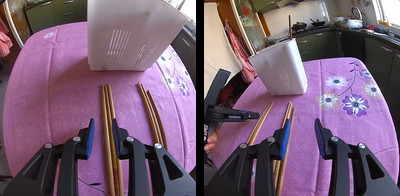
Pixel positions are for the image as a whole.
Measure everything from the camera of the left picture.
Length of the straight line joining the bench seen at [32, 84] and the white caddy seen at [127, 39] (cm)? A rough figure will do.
19cm.
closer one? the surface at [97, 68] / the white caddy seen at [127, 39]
The white caddy seen at [127, 39].
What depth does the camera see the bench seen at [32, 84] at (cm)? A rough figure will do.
16cm.
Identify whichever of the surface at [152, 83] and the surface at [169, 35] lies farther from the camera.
The surface at [152, 83].
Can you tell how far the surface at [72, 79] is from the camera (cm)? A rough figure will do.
17cm.
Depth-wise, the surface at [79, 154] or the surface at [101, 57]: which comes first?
The surface at [79, 154].
